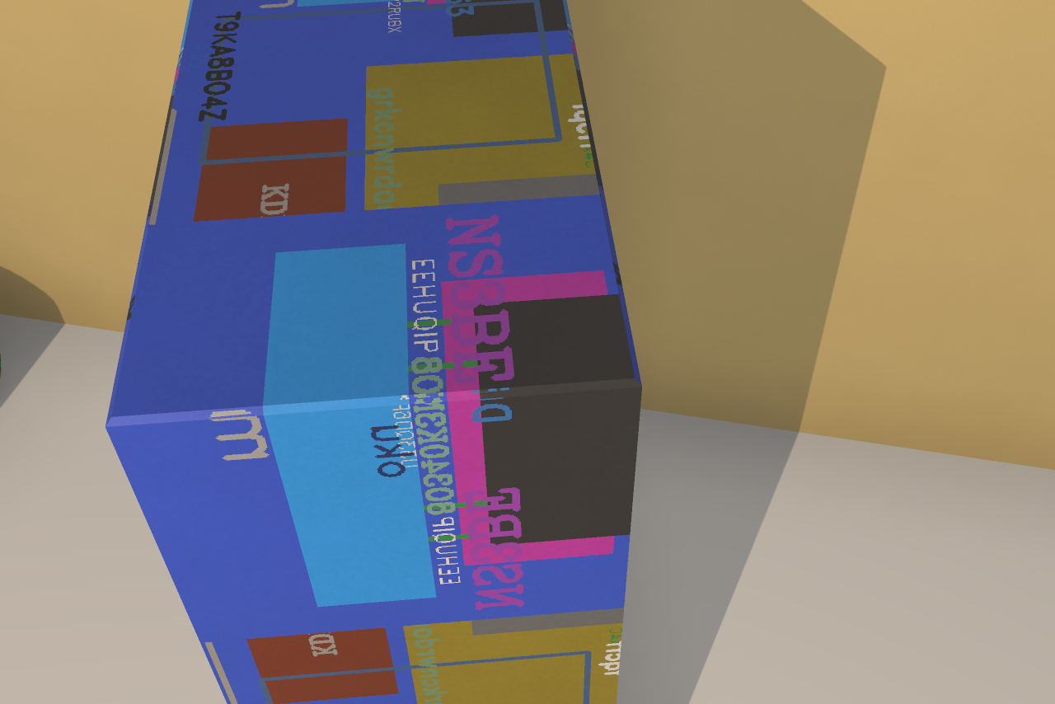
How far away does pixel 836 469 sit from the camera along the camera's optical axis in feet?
1.256

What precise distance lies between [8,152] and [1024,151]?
29.5cm

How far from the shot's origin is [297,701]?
193mm

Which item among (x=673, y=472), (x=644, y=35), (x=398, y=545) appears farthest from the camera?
(x=673, y=472)

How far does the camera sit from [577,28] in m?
0.299

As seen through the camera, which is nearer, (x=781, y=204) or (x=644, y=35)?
(x=644, y=35)

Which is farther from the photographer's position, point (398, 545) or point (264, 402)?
point (398, 545)

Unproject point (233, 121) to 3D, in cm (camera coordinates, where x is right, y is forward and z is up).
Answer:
(-4.4, 17.8, 3.4)

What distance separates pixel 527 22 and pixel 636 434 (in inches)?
3.12

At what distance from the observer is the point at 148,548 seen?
367 millimetres

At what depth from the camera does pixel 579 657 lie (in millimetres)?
190

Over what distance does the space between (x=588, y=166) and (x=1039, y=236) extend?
0.194m

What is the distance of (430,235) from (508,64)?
0.041 meters

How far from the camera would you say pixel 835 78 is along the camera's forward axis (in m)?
0.294

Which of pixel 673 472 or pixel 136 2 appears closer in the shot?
pixel 136 2

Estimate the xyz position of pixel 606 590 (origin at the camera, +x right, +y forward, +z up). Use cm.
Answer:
(1.2, 17.6, -3.5)

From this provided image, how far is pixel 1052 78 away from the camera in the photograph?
0.283 m

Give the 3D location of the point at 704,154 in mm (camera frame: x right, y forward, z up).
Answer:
(47, 319, 53)

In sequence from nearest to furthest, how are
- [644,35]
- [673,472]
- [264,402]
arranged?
[264,402] → [644,35] → [673,472]

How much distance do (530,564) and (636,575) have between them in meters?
0.195

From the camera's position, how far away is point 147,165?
0.365 metres

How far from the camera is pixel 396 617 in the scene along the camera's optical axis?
177mm

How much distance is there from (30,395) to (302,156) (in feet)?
0.912
